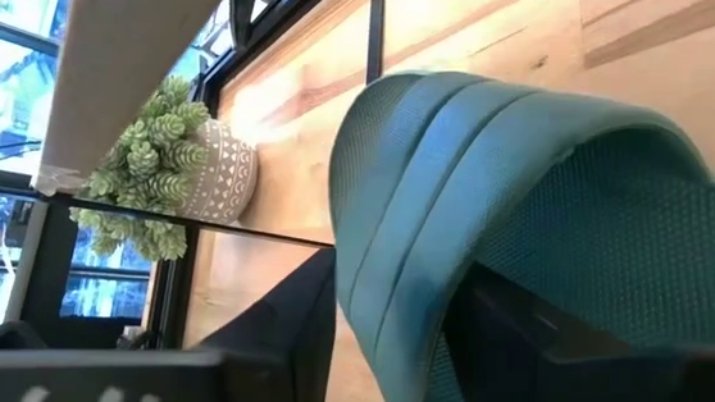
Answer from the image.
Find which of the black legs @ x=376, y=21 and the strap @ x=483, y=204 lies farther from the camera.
black legs
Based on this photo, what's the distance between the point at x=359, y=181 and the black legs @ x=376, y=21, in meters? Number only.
0.186
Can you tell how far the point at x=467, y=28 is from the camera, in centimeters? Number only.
20.7
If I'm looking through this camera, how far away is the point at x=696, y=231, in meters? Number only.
0.109
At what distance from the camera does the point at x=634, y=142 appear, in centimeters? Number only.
11.0
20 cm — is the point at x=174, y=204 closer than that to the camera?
No.
